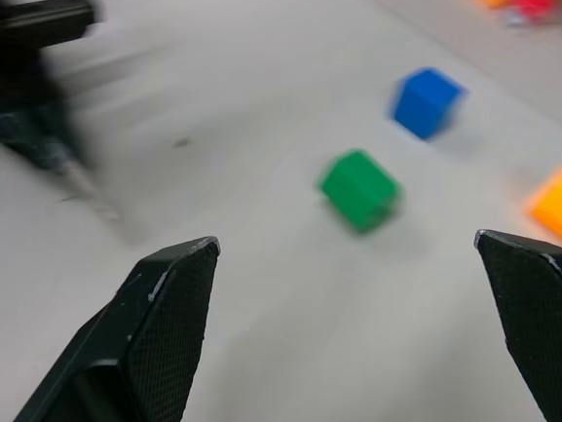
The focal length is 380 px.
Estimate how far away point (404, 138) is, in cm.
24.6
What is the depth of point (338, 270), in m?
0.177
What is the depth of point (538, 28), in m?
0.390
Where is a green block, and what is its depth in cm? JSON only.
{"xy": [360, 189], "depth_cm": 17.8}
